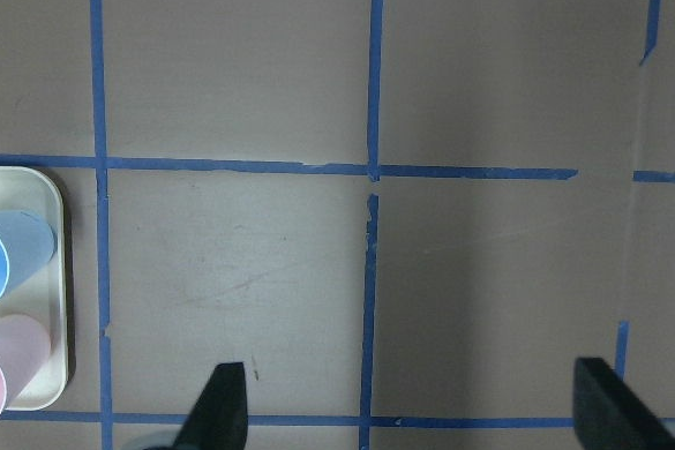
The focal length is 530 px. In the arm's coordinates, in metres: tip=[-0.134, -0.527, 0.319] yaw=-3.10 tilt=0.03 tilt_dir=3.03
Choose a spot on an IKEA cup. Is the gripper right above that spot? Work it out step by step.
IKEA cup: at (22, 234)
Spot straight below the gripper: (369, 204)
Offset right in the picture ≈ -0.275 m
Offset up in the picture ≈ -0.014 m
Picture right, in the arm's axes = (cos(yaw), sin(yaw)) = (cos(-3.10), sin(-3.10)) = (-0.999, -0.042)
Picture up, in the arm's axes = (-sin(yaw), cos(yaw)) = (0.042, -0.999)
Move = offset right × picture right + offset up × picture up = -0.275 × (-0.999, -0.042) + (-0.014) × (0.042, -0.999) = (0.274, 0.026) m
Target = tip + move = (-0.134, -0.527) + (0.274, 0.026) = (0.140, -0.501) m
Distance to move = √(0.274² + 0.026²) = 0.275 m
Lined up (within 0.02 m)? 0.275 ≥ 0.02, so no
